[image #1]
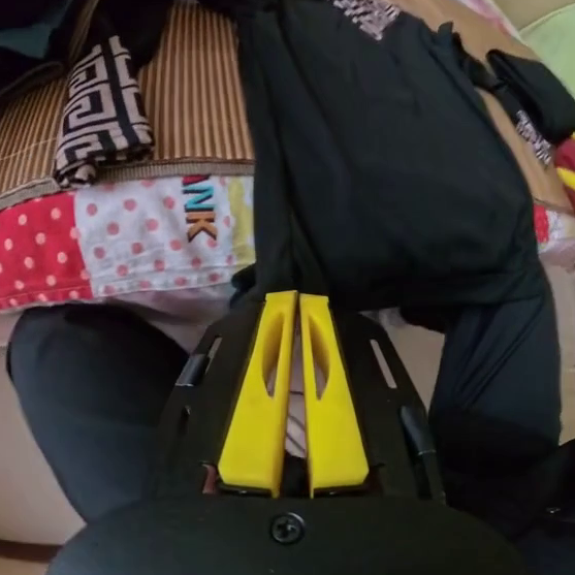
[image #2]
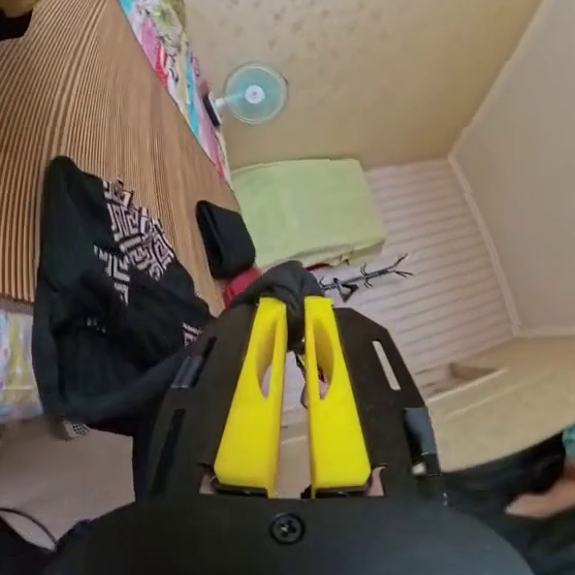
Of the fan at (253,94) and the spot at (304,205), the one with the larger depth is the spot at (304,205).
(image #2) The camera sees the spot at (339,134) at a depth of two hundred forty-six centimetres.
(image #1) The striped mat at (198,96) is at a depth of twenty-six centimetres.
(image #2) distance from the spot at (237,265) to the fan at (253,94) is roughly one hundred twenty centimetres
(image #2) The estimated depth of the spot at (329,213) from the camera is two hundred fifty-five centimetres.
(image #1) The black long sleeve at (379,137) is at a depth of thirty-one centimetres.
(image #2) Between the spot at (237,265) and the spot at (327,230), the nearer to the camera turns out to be the spot at (237,265).
